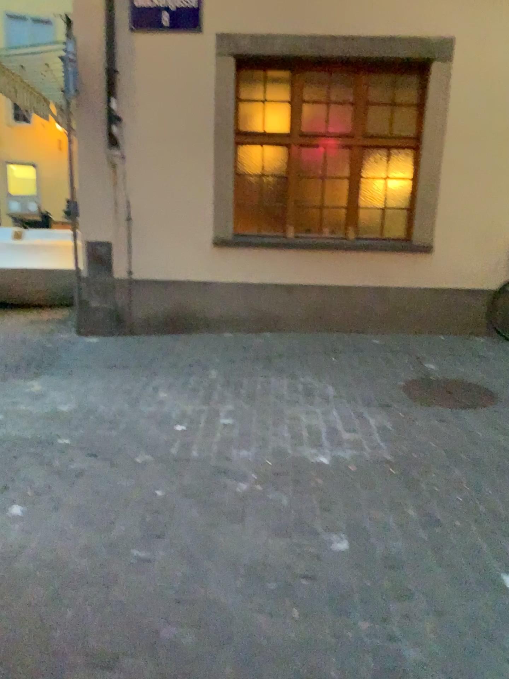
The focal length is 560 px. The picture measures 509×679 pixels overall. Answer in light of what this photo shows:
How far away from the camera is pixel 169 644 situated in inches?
71.5

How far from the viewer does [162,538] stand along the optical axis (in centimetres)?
240

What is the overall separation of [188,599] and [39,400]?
2.74 metres

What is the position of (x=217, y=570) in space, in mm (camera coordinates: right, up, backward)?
(-139, -921, -2184)

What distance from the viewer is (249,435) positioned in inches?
143

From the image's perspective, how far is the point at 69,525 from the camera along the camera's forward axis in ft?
8.25

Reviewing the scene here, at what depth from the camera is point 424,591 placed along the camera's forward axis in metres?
2.07

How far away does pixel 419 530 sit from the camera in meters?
2.50

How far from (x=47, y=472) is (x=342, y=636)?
1.90 m

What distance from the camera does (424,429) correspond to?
3.76m

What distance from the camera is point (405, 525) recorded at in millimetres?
2543

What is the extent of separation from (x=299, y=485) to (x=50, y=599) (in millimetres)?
1330

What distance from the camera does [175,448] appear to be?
3.41m

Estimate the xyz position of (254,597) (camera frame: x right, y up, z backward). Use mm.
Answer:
(4, -955, -2037)

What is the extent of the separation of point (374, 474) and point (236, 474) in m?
0.75

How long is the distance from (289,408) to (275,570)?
204cm

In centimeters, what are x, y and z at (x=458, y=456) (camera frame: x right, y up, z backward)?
(121, -73, -332)
